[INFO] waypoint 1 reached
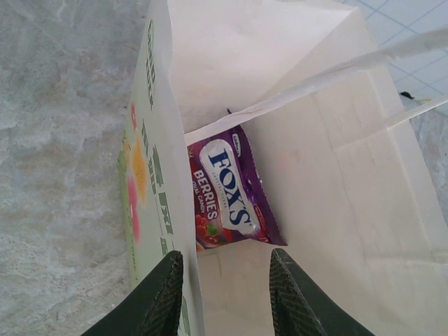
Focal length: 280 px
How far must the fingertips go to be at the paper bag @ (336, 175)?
I estimate 114 mm.
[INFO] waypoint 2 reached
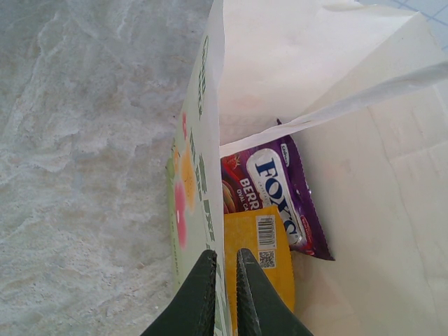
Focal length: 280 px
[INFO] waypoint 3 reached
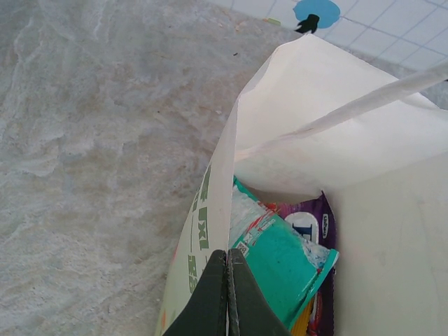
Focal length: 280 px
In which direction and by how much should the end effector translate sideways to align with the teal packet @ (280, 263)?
Something like 48 mm right.
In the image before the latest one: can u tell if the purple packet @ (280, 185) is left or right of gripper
That's right.
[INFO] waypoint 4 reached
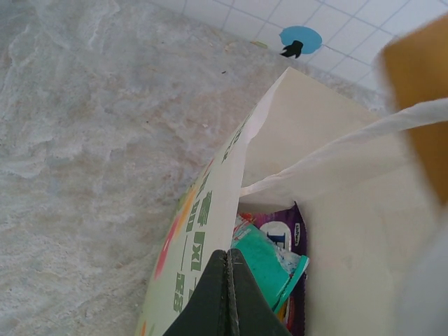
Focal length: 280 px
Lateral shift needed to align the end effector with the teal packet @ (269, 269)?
40 mm right or so.
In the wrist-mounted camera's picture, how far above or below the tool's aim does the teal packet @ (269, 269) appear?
Shift 121 mm down to line up.
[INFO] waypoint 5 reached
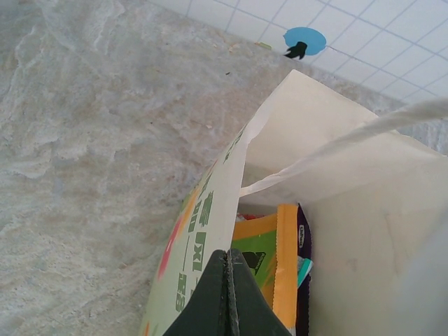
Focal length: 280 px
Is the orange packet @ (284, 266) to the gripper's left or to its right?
For the orange packet @ (284, 266), it's right.
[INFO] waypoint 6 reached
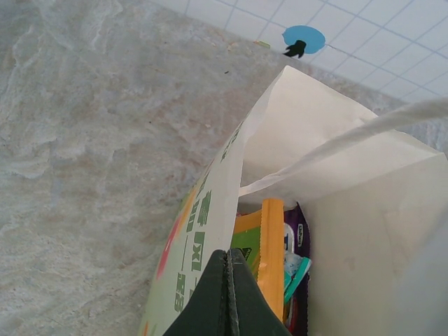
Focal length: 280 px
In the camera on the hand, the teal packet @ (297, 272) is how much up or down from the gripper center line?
Moving 108 mm down aligns it.
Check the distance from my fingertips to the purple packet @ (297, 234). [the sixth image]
About 165 mm.
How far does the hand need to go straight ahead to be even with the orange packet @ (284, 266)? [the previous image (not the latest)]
51 mm along the approach axis.
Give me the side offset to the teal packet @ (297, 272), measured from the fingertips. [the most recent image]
Just about 60 mm right.
